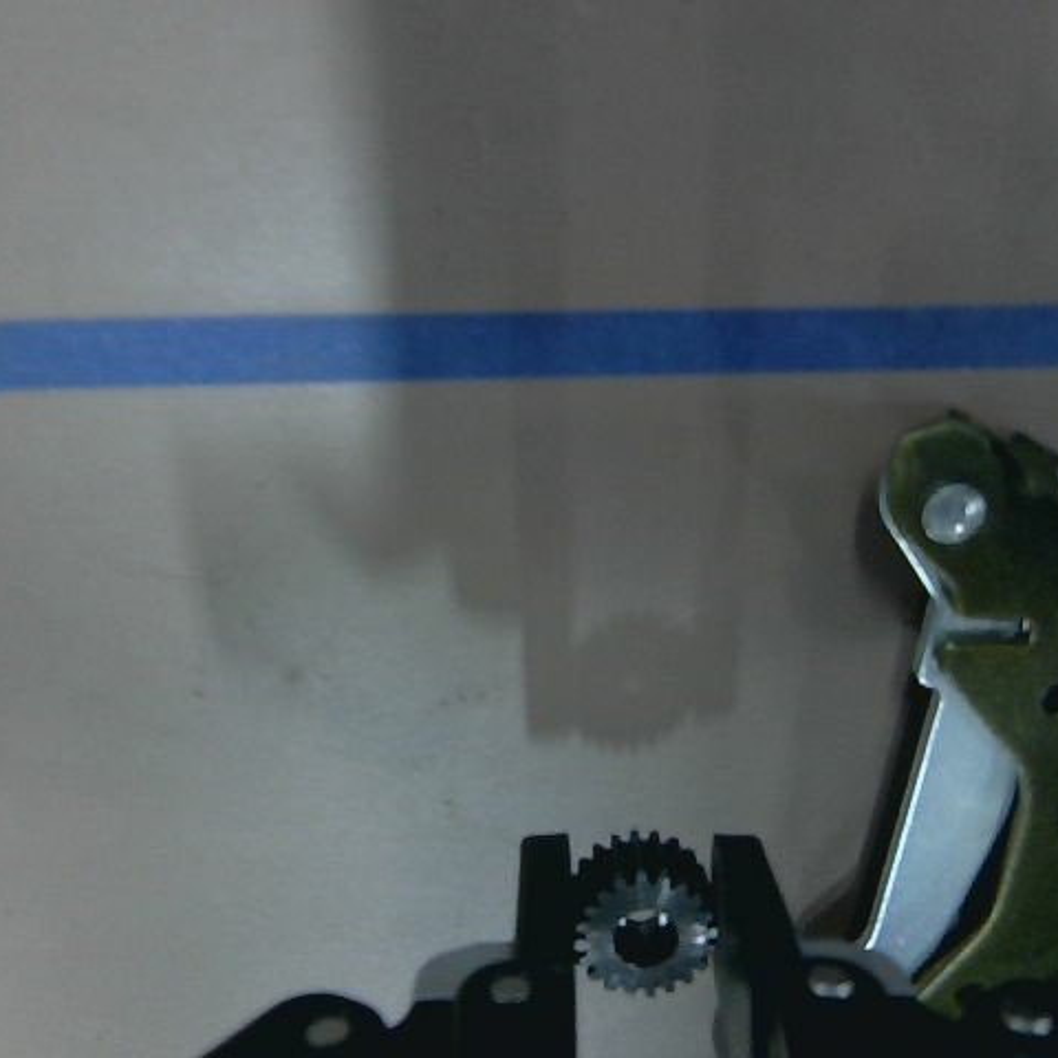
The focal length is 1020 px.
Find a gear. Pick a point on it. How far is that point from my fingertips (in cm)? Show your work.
Where the fingertips would meet: at (640, 899), depth ~ 16.0 cm
Gear: at (646, 920), depth ~ 13.6 cm
Ahead = object depth - fingertip depth = 13.6 - 16.0 = -2.4 cm
Right of the fingertips ~ -0.1 cm
Down from the fingertips ~ -0.6 cm
Straight-line distance = sqrt(ahead**2 + right**2 + down**2) = sqrt((-2.4)**2 + (-0.1)**2 + (-0.6)**2) = 2.5 cm
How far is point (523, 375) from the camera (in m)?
0.151
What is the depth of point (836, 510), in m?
0.165
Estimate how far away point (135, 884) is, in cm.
18.0
